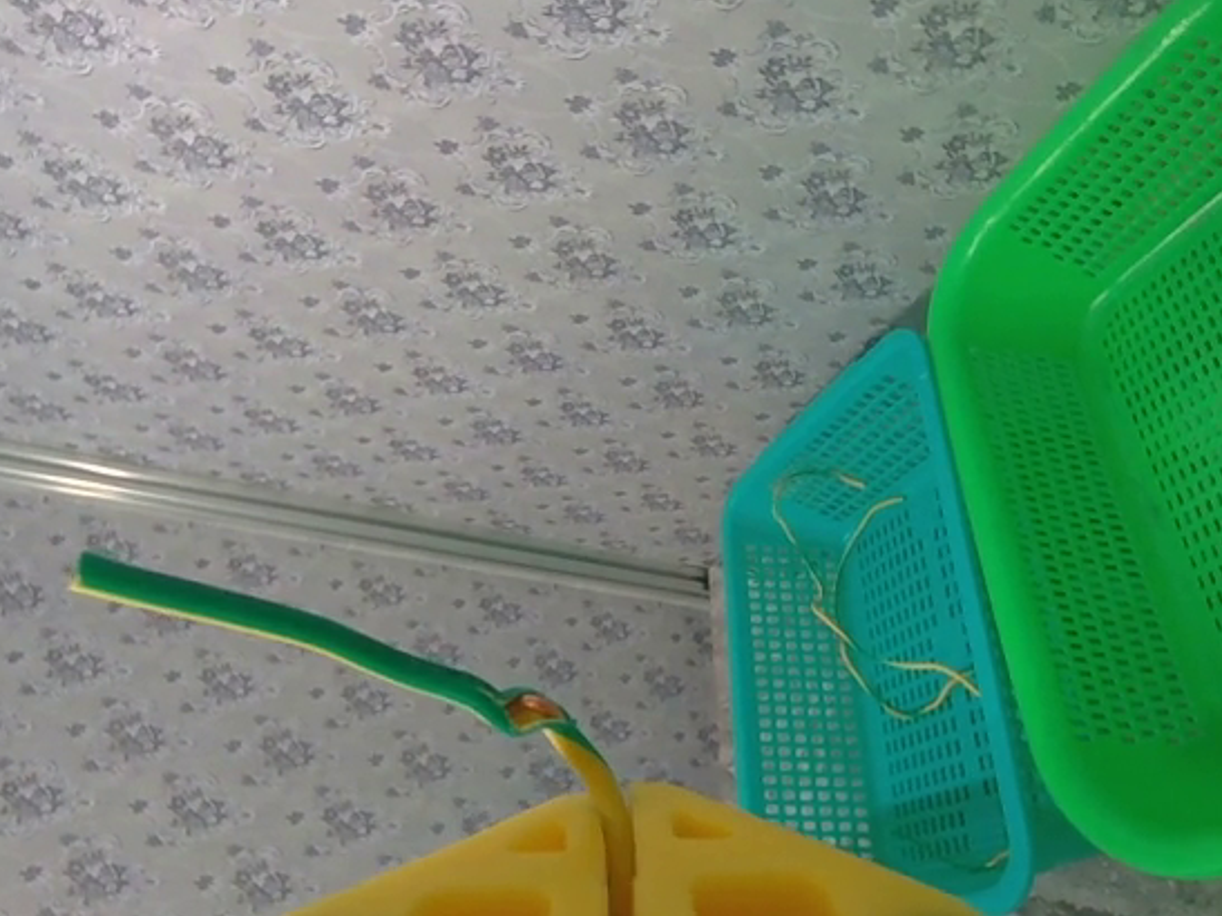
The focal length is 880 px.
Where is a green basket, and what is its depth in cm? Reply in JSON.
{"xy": [1127, 311], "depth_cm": 52.3}
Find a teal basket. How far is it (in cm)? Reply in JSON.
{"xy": [932, 796], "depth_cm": 59.7}
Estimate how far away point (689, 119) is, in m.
0.52
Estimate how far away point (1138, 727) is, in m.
0.42
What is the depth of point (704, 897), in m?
0.07
